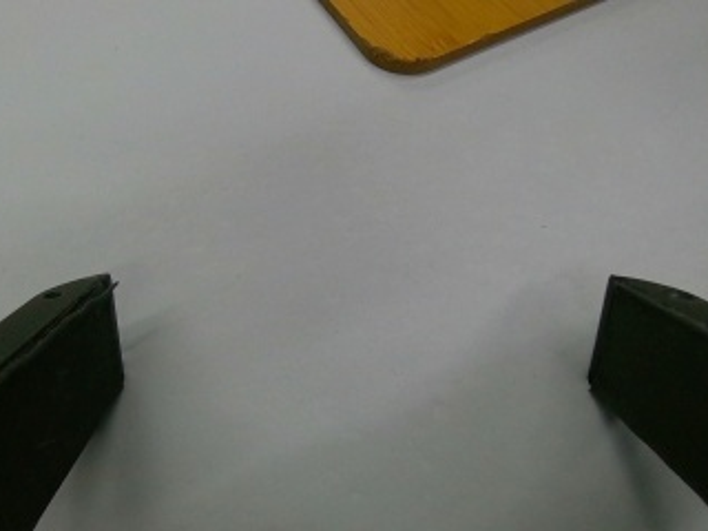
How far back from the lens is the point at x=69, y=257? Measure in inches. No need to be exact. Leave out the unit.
4
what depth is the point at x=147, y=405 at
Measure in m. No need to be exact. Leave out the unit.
0.09
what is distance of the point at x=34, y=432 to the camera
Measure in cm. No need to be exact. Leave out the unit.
6
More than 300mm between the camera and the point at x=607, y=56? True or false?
False.
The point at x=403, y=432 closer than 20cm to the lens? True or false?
True.
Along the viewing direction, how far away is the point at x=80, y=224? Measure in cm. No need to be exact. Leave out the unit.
11
